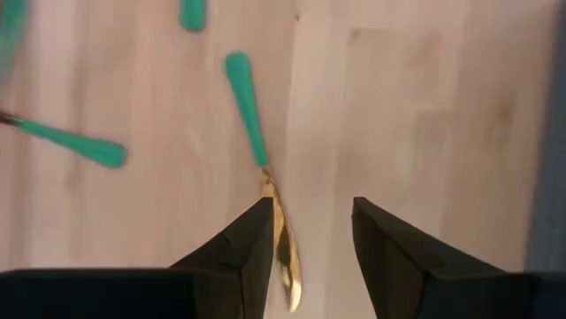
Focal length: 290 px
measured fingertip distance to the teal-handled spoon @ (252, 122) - 15.3 centimeters
